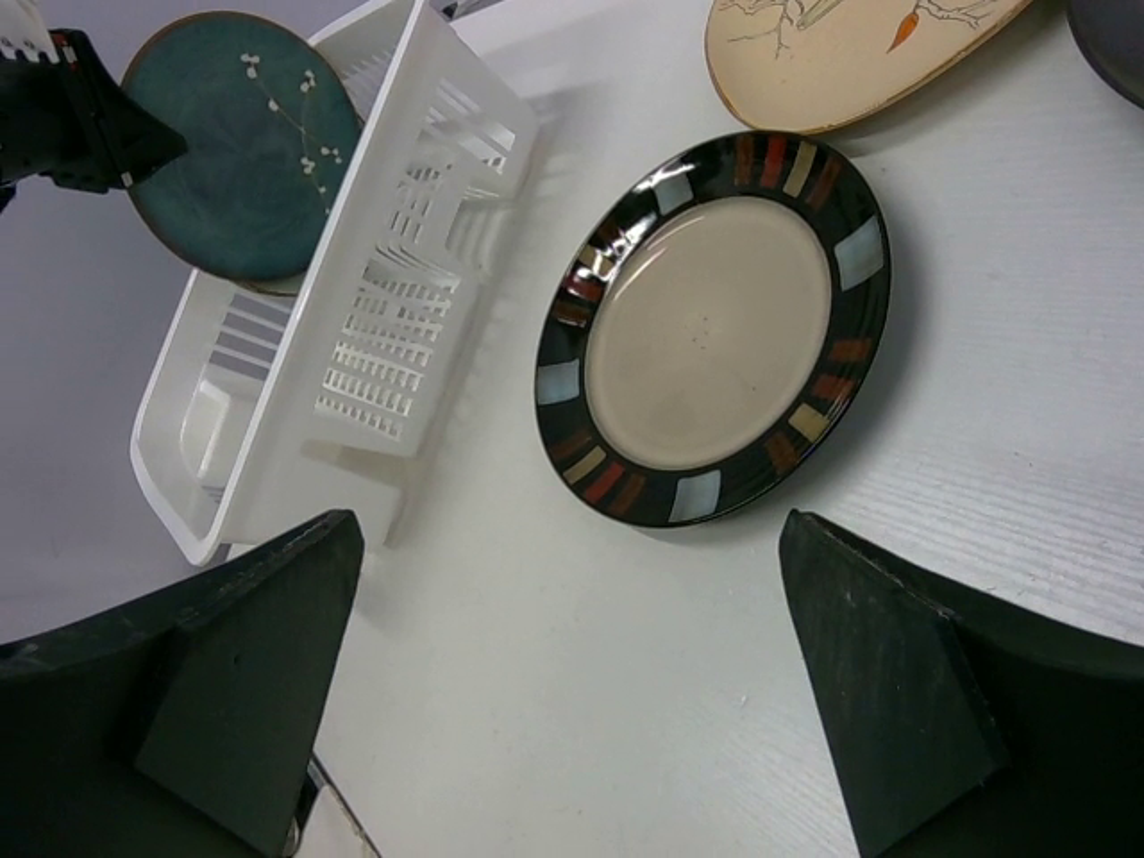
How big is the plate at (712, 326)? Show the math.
True size ≈ 21.5 cm
Edges: (584, 501), (843, 157)
Size in pixels = sqrt((843 - 584)^2 + (501 - 157)^2) = 431 px
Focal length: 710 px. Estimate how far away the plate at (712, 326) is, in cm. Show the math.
Distance = focal length * true size / size in pixels = 710 * 21.5 / 431 = 35.4 cm
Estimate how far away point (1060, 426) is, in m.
0.260
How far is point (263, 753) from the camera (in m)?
0.104
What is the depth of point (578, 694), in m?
0.383
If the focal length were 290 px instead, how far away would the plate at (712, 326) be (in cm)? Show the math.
Distance = focal length * true size / size in pixels = 290 * 21.5 / 431 = 14.5 cm
